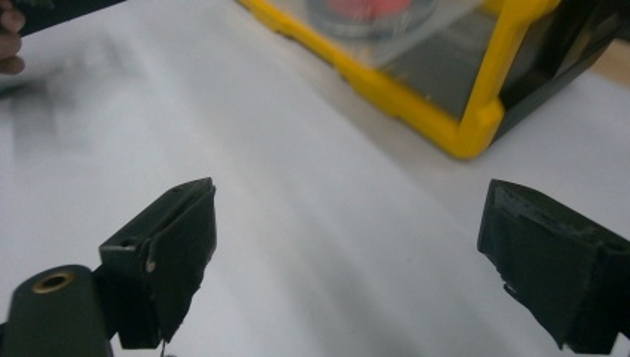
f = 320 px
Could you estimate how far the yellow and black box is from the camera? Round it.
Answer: The depth is 20 cm.
